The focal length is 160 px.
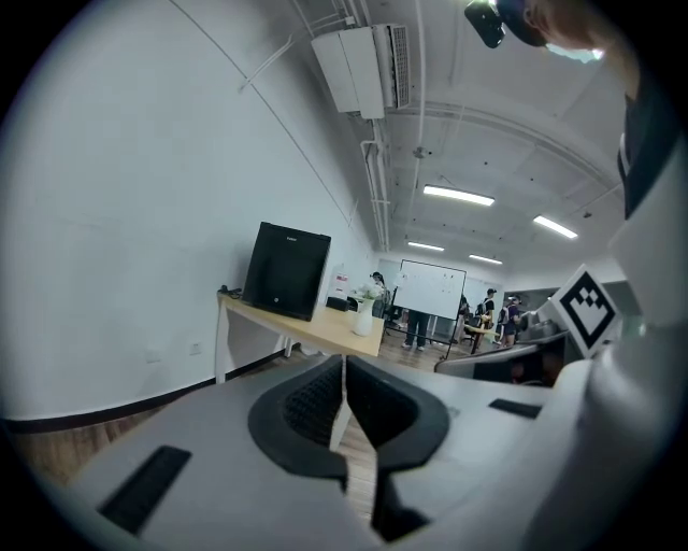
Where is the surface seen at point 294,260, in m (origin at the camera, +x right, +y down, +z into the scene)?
(-0.226, -0.072, 0.740)

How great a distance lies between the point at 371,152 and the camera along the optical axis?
1813mm

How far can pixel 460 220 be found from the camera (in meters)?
3.28

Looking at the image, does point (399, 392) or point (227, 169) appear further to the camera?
point (227, 169)

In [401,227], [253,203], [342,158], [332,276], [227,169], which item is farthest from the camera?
[401,227]

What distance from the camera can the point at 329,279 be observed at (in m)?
2.27

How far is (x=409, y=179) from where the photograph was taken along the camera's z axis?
274.0 centimetres

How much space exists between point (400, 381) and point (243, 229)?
1064mm

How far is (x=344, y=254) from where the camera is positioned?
255.4 centimetres

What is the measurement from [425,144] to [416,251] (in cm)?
292.1

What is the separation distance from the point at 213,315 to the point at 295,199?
3.407 feet

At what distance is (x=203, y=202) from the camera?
0.59 metres

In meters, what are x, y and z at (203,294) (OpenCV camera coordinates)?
(-0.719, 0.094, 0.688)

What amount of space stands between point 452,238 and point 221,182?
16.880 ft

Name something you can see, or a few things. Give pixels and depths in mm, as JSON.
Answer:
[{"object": "fridge", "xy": [285, 270], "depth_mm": 738}]

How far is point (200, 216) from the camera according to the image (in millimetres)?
593

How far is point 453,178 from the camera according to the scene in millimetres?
2321

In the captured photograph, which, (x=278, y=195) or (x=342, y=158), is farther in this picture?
(x=342, y=158)
